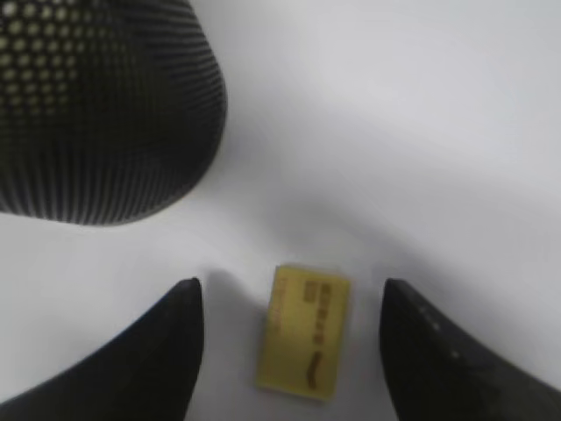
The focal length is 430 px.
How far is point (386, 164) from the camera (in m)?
0.135
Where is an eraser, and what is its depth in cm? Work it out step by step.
Pixel: (304, 331)
Opposite edges: (292, 395), (317, 269)
Apparent size = √((317 - 292)² + (395 - 269)²) = 128 px
Real size ≈ 3.4 cm
Depth = focal length × real size / apparent size = 430 × 3.4 / 128 = 11.4 cm
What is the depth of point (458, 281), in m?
0.128
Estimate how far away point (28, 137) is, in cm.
6.8
